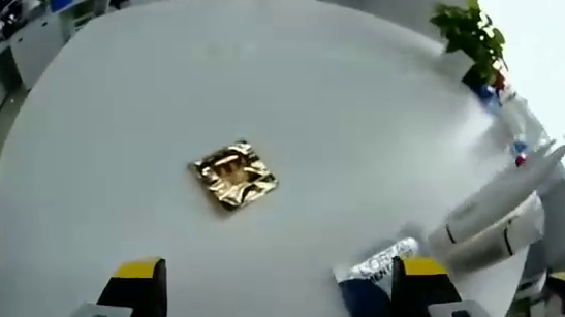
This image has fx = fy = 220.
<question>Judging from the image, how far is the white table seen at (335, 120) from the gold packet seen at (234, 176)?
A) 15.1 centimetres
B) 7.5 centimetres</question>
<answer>A</answer>
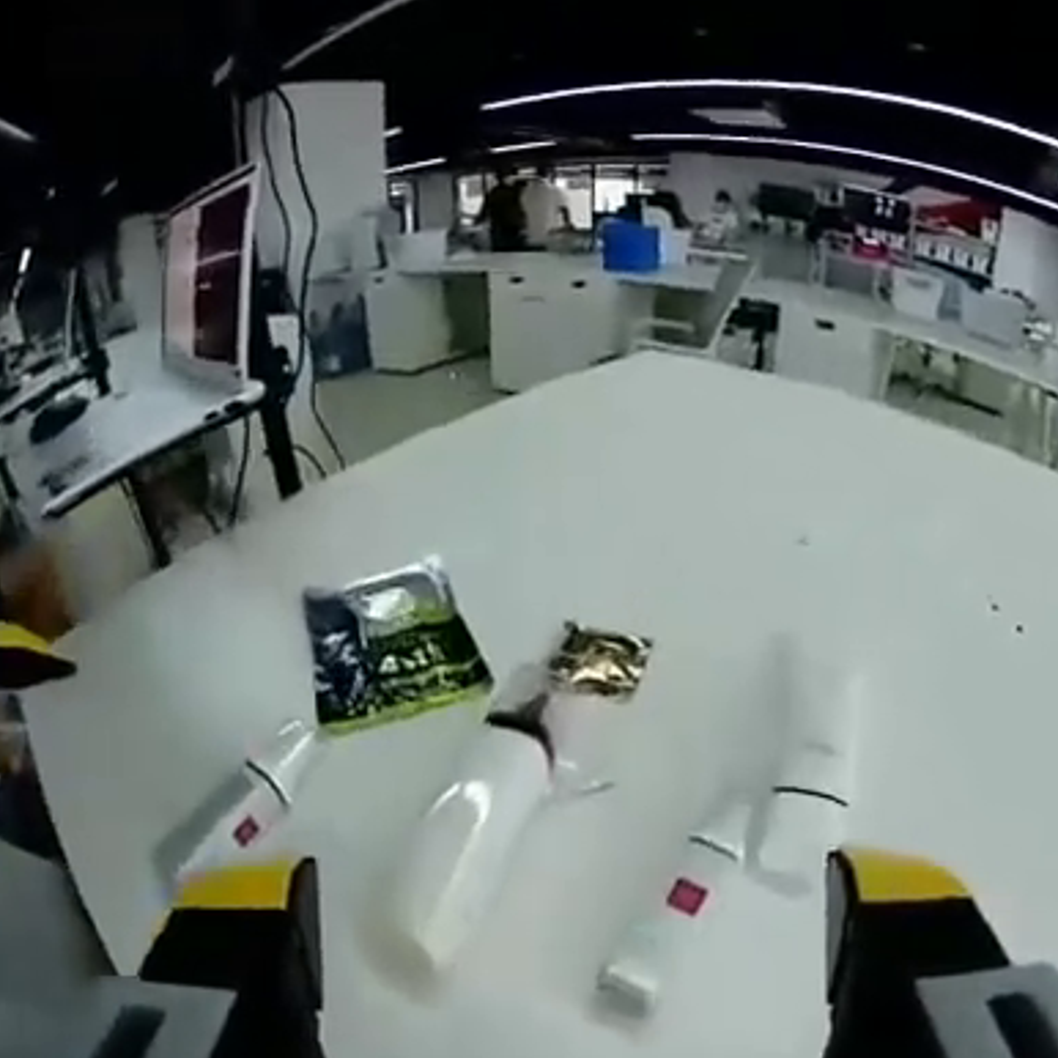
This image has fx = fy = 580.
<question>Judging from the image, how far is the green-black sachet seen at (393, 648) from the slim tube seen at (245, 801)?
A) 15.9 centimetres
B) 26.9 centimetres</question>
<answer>A</answer>
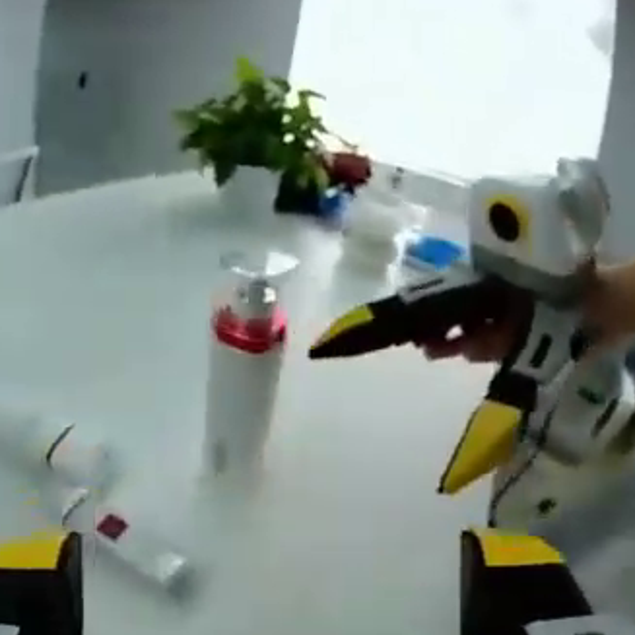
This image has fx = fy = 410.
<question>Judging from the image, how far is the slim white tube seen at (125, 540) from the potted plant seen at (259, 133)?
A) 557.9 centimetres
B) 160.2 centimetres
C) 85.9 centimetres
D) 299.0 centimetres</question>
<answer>C</answer>
